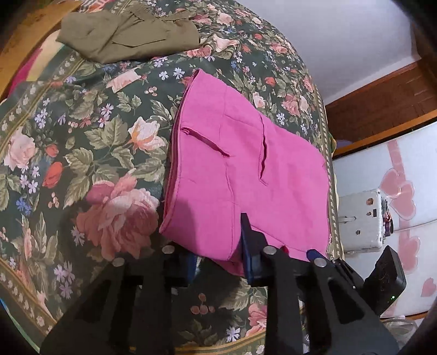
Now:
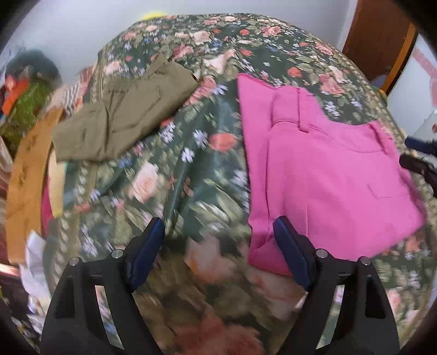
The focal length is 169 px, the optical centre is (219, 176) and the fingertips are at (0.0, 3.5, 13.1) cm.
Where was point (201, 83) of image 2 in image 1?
[202, 47]
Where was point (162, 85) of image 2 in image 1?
[172, 32]
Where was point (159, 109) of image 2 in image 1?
[159, 46]
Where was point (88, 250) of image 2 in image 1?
[38, 121]
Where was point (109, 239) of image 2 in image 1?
[65, 115]
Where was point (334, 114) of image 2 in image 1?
[280, 122]
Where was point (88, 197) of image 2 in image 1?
[64, 78]
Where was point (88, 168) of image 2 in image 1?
[76, 58]
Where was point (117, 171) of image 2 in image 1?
[98, 71]
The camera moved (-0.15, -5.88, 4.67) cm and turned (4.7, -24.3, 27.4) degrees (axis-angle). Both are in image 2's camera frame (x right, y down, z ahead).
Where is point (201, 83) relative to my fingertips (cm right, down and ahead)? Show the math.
In image 1: (202, 47)
Lens distortion: too large to triangulate
Depth ≈ 21.2 cm
Right of the camera ≈ -2.5 cm
Down from the camera ≈ -13.2 cm
Offset = (right, down, depth) − fingertips = (-2.5, -13.2, 21.2) − (0.0, 3.5, 13.1) = (-2.5, -16.7, 8.1) cm
If I closed now, would that point be between the fingertips? no
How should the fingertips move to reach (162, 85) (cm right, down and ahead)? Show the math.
In image 1: (172, 32)
Lens distortion: too large to triangulate
Depth ≈ 25.6 cm
Right of the camera ≈ -10.1 cm
Down from the camera ≈ -16.2 cm
Offset = (right, down, depth) − fingertips = (-10.1, -16.2, 25.6) − (0.0, 3.5, 13.1) = (-10.1, -19.7, 12.5) cm
If I closed now, would that point be between the fingertips? no
